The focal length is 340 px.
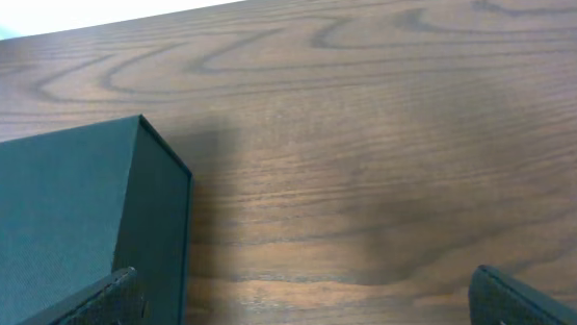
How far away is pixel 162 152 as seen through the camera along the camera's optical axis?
244mm

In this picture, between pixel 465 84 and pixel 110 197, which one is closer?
pixel 110 197

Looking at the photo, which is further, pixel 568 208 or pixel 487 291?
pixel 568 208

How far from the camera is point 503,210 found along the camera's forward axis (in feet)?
0.744

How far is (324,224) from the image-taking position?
248 millimetres

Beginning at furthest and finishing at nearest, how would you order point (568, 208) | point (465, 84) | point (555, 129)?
1. point (465, 84)
2. point (555, 129)
3. point (568, 208)

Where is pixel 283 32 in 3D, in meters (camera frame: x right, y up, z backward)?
(-0.005, 0.140, -0.370)

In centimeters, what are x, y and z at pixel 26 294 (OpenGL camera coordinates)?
(-13.1, -6.6, -17.1)

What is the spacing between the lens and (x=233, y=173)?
0.941ft

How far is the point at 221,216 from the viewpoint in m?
0.268

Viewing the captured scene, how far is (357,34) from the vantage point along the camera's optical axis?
34.6 cm

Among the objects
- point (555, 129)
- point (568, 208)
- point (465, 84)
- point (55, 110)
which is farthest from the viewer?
point (55, 110)

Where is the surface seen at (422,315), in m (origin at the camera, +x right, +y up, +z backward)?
(0.084, -0.095, -0.204)

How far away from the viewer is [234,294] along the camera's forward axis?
0.769ft

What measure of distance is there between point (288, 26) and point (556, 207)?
0.298 m

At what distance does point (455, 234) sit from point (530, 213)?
0.053 metres

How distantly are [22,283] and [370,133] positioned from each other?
0.807 feet

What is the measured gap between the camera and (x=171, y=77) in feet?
1.200

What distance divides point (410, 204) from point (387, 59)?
150 millimetres

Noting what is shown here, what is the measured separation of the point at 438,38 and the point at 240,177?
0.231 metres

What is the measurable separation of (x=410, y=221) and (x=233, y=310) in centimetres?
13.8

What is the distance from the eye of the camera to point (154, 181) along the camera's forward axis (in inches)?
8.86

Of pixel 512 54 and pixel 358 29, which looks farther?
pixel 358 29
